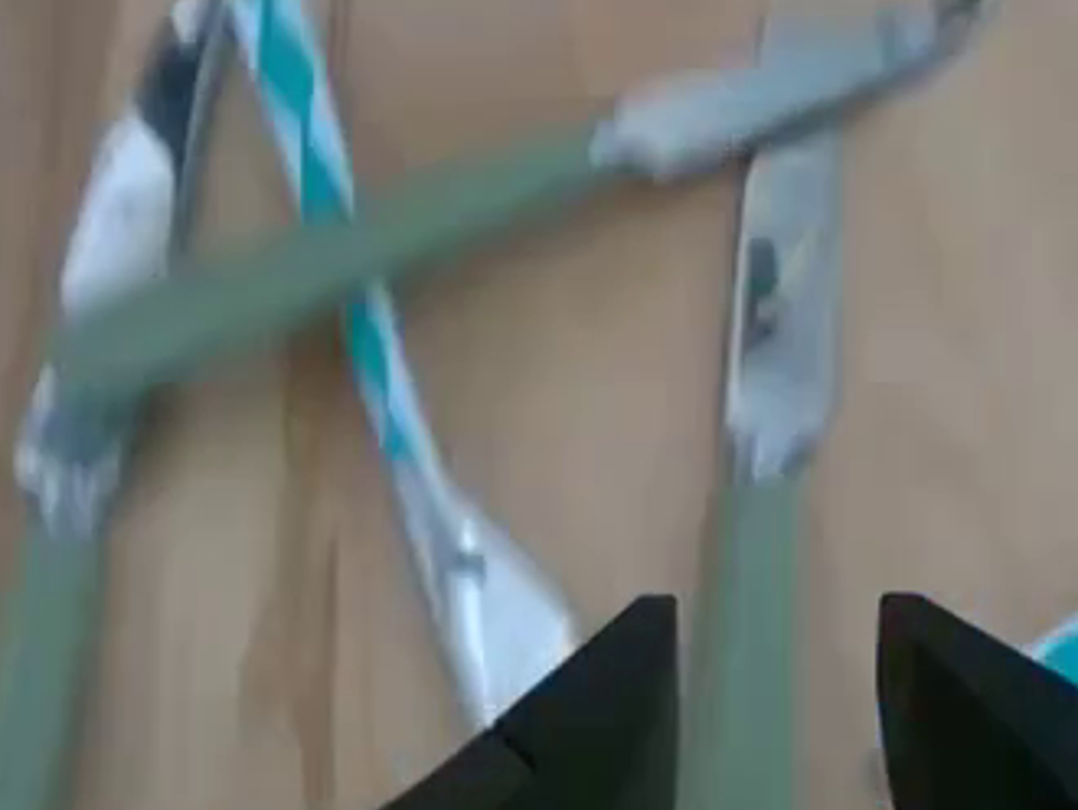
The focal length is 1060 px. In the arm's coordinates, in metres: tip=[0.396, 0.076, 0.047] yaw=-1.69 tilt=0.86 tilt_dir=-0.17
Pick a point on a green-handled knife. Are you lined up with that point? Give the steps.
Green-handled knife: pixel (746, 690)
Going straight down, the gripper lands at: (717, 750)
Offset right in the picture ≈ 0.005 m
Offset up in the picture ≈ 0.010 m
Picture right, in the arm's axes = (cos(yaw), sin(yaw)) = (cos(-1.69), sin(-1.69)) = (-0.119, -0.993)
Picture up, in the arm's axes = (-sin(yaw), cos(yaw)) = (0.993, -0.119)
Move = offset right × picture right + offset up × picture up = 0.005 × (-0.119, -0.993) + 0.010 × (0.993, -0.119) = (0.009, -0.006) m
New position = tip + move = (0.396, 0.076) + (0.009, -0.006) = (0.405, 0.070) m
Distance to move = √(0.009² + (-0.006)²) = 0.011 m
Lined up (within 0.02 m)? 0.011 < 0.02, so yes
